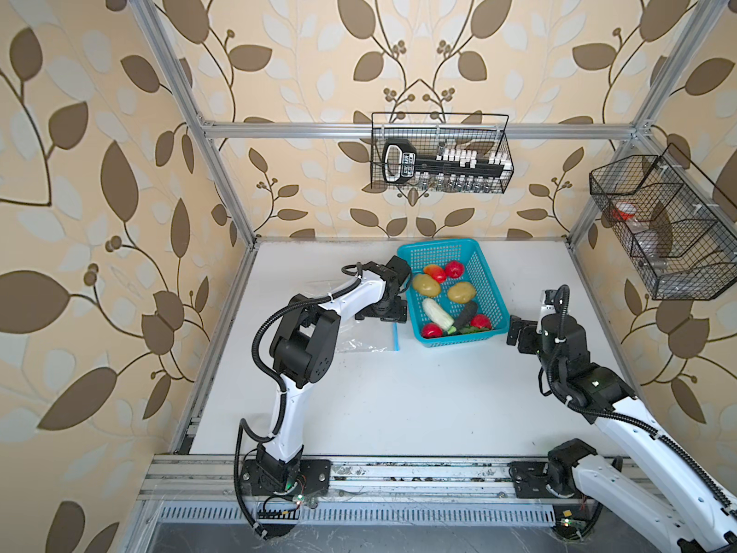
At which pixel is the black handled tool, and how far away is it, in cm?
(401, 161), 84.7 cm
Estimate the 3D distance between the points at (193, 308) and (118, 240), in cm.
30.1
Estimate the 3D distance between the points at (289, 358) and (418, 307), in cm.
54.5
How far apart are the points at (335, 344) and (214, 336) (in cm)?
64.1
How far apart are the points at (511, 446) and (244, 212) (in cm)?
107.8
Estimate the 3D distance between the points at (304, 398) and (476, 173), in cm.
65.5
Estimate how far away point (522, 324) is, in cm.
70.3
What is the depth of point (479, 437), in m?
0.821
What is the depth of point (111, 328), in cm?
66.4
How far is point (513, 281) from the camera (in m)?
1.101
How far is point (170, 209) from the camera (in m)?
0.844
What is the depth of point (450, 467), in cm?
76.8
